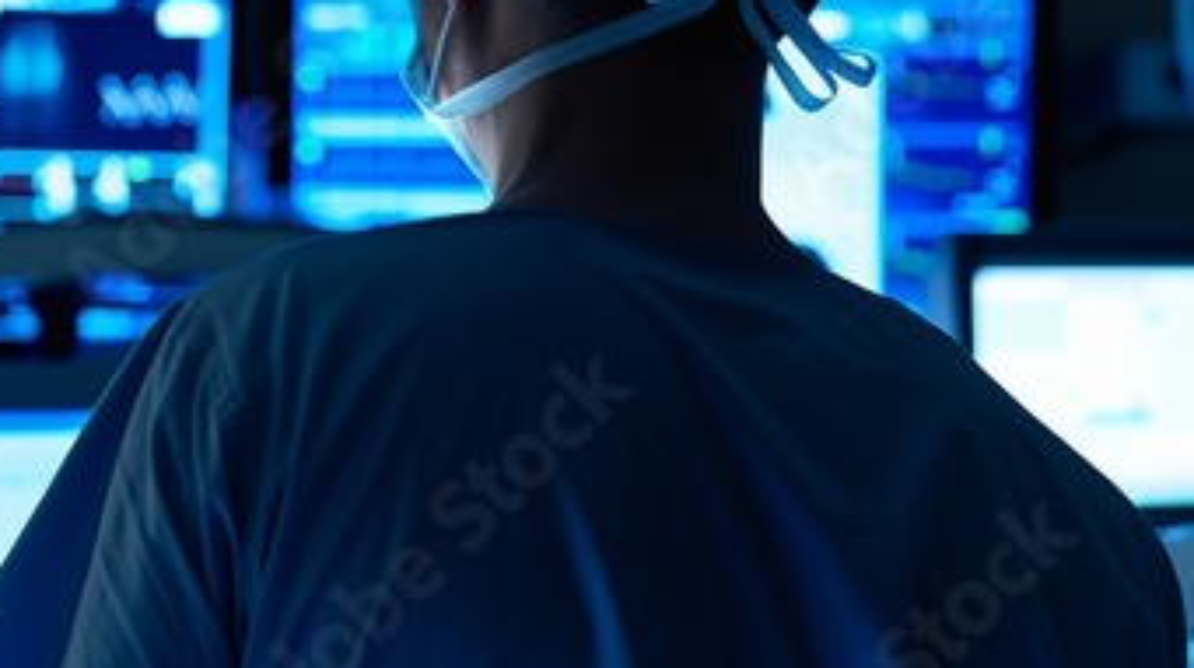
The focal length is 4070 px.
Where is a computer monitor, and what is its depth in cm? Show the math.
Location: (814, 162)
Endpoints: (295, 113), (1031, 127)
Size in the image = sqrt((1031 - 295)^2 + (127 - 113)^2) = 736 px
True size ≈ 53.0 cm
Depth = focal length * true size / size in the image = 4070 * 53.0 / 736 = 293.1 cm
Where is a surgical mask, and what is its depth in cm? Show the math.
Location: (628, 29)
Endpoints: (404, 64), (870, 57)
Size in the image = sqrt((870 - 404)^2 + (64 - 57)^2) = 466 px
True size ≈ 21.0 cm
Depth = focal length * true size / size in the image = 4070 * 21.0 / 466 = 183.4 cm
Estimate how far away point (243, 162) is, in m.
2.963
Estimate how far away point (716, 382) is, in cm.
177.2
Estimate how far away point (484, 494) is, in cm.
174.8
